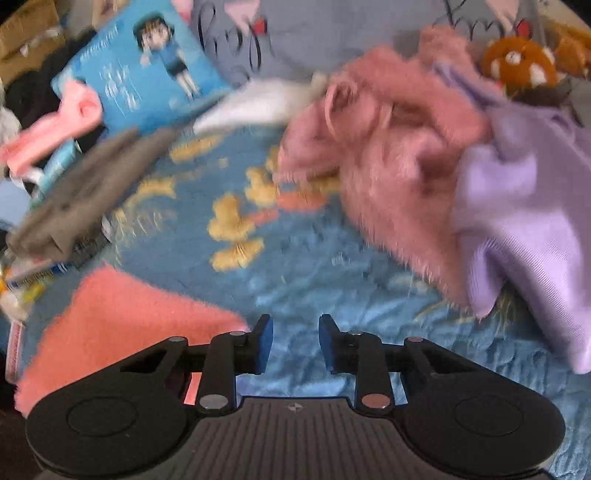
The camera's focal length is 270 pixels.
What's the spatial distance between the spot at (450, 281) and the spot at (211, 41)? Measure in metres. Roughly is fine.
0.73 metres.
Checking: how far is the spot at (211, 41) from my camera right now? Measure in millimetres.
510 millimetres.
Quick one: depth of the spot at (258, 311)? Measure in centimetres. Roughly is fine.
19 centimetres.
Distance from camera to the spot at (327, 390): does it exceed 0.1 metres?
Yes.
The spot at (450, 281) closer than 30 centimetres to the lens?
Yes.
